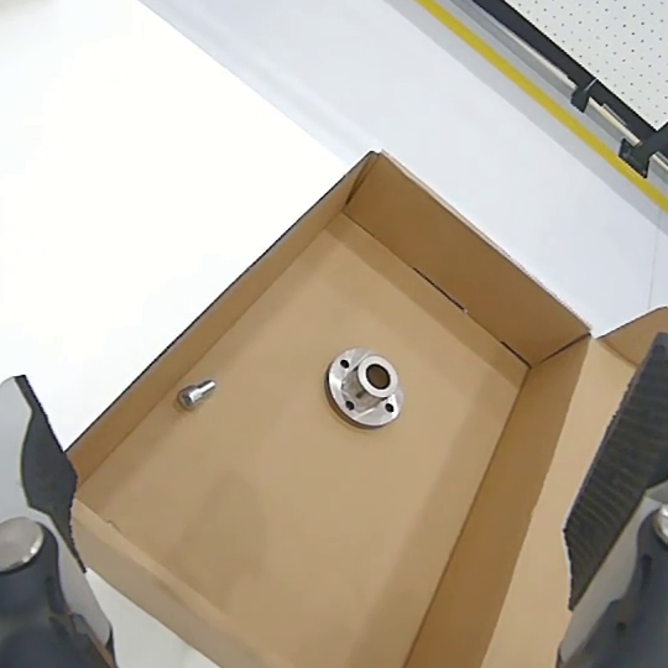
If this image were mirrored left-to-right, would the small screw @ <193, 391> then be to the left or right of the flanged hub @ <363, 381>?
Right.

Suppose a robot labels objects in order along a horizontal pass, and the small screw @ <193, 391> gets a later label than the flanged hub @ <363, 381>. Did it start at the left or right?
Right.

